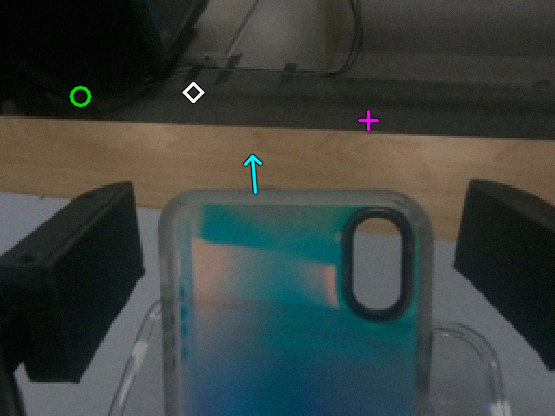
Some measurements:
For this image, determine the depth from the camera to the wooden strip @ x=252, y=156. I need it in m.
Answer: 0.29 m
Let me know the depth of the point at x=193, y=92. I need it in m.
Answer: 1.53 m
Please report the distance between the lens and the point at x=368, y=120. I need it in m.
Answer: 1.29 m
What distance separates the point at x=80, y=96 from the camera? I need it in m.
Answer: 1.35 m
